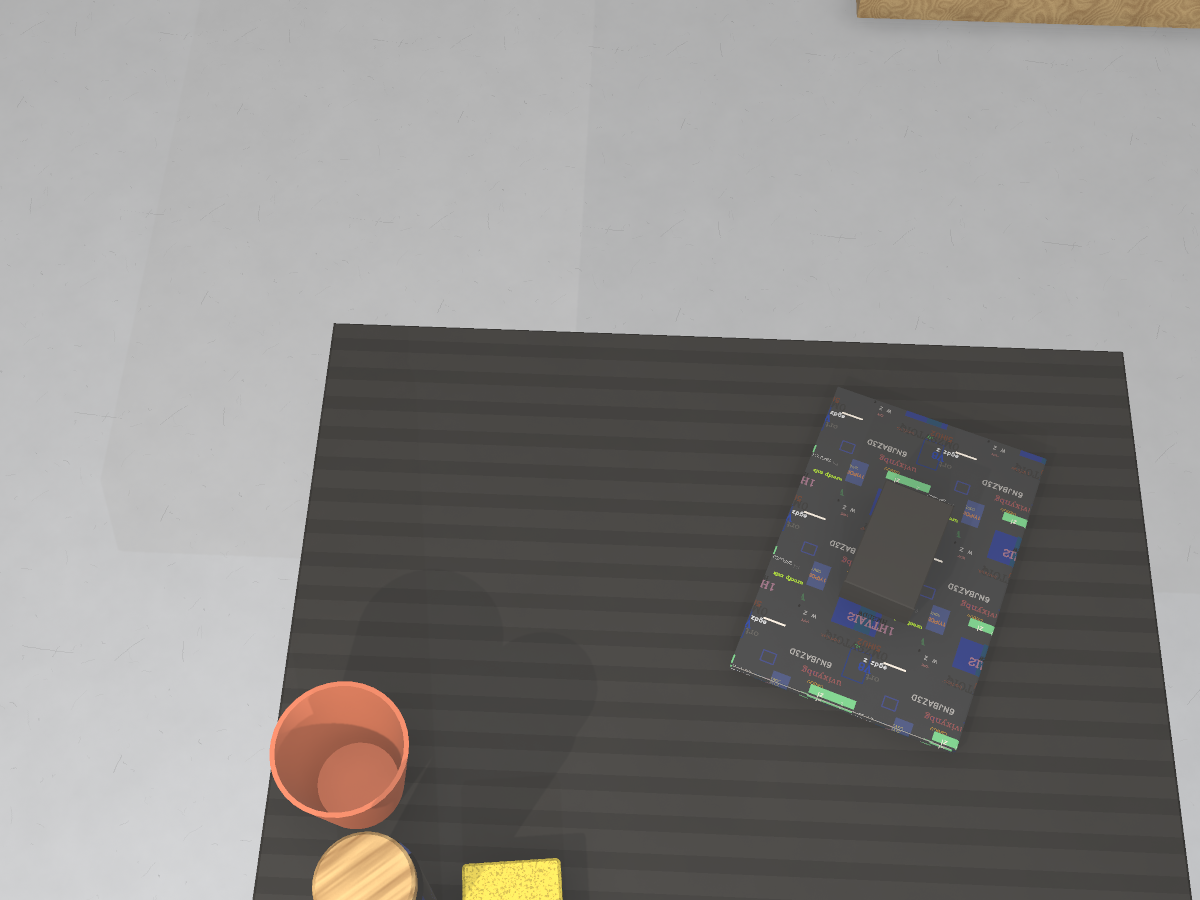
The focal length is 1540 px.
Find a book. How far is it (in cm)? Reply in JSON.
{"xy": [954, 599], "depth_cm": 104.9}
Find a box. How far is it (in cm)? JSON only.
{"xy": [896, 552], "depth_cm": 103.3}
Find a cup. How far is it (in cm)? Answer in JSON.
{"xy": [341, 754], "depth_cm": 100.6}
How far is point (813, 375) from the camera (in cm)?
113.8
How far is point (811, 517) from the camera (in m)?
1.076
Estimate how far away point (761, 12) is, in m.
2.186
